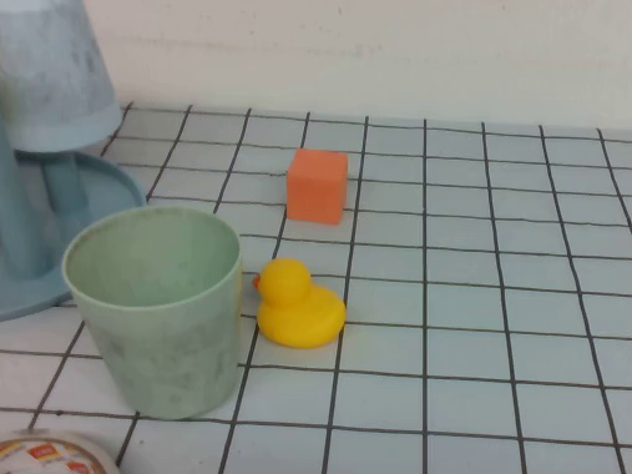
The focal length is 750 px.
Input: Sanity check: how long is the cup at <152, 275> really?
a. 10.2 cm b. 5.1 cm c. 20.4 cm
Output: a. 10.2 cm
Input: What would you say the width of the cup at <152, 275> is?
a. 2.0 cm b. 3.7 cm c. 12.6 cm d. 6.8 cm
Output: d. 6.8 cm
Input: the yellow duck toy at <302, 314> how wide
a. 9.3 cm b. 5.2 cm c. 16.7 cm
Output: b. 5.2 cm
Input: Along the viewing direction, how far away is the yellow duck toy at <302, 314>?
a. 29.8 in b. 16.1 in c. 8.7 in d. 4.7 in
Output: b. 16.1 in
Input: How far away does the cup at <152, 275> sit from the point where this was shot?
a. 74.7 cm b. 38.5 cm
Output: b. 38.5 cm
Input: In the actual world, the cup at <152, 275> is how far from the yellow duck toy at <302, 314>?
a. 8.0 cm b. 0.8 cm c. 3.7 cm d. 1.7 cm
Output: a. 8.0 cm
